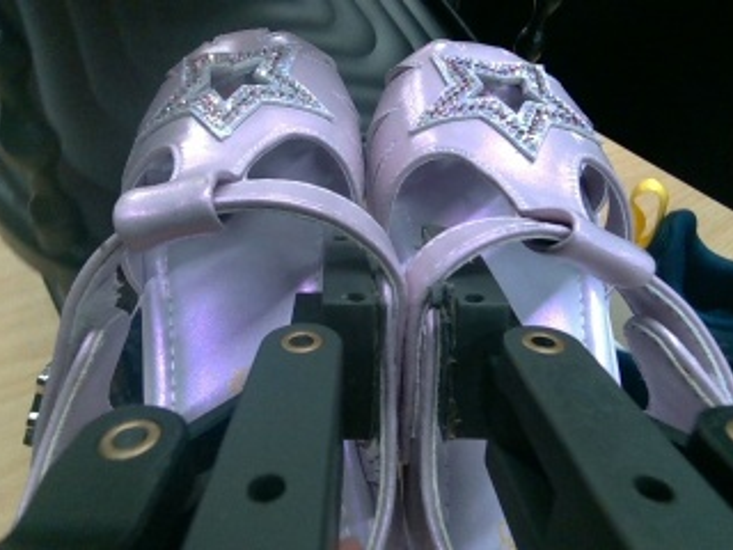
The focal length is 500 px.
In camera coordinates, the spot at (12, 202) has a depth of 16.7 cm.
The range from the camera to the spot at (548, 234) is 9.4 cm.
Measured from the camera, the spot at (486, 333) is 8.5 cm away.
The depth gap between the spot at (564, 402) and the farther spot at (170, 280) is 4.8 cm.
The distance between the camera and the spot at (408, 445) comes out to 9.4 cm.
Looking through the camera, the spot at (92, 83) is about 20.8 cm away.
